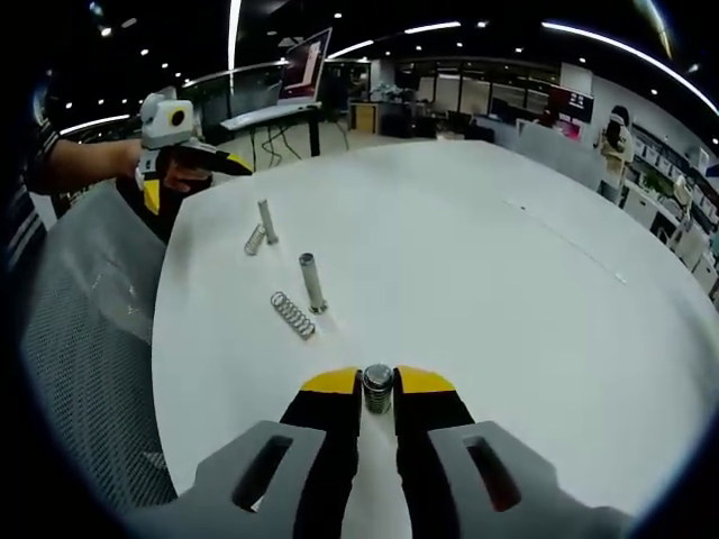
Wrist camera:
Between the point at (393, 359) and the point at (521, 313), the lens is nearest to the point at (393, 359).
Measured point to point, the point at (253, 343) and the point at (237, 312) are 1.7 in apart.
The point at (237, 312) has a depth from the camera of 8.0 in.
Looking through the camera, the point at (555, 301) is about 8.0 in away.
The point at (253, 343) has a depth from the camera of 7.0 in.
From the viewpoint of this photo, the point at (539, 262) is 10.1 in away.
